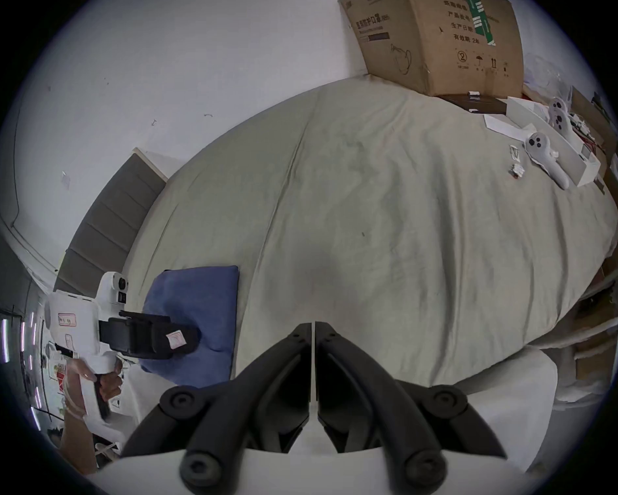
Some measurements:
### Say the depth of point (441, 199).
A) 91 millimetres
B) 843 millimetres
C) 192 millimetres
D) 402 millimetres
C

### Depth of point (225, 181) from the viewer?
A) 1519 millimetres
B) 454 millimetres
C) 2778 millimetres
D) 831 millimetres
B

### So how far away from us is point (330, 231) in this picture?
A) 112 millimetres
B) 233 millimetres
B

